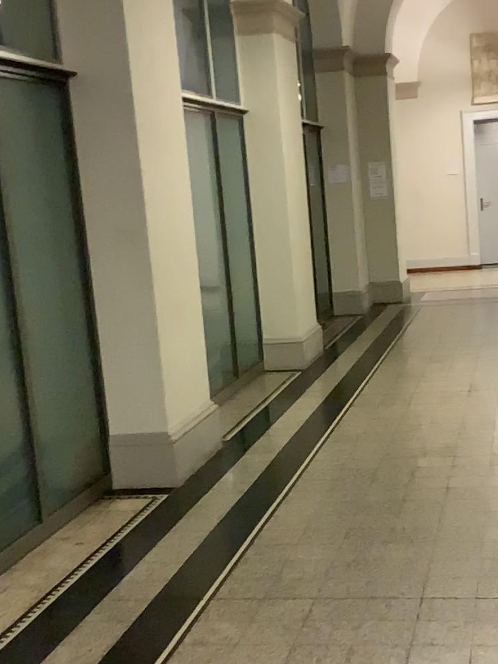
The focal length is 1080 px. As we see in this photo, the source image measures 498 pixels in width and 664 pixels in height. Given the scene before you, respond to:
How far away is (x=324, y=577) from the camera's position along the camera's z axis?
13.9 feet

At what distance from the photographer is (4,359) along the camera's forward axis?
4.84 meters

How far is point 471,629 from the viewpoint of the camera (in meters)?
3.59

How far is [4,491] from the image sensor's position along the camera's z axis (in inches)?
189

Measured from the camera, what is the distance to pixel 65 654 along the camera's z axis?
3743 mm

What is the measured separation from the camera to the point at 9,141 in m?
4.93

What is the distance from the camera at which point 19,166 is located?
16.5 ft
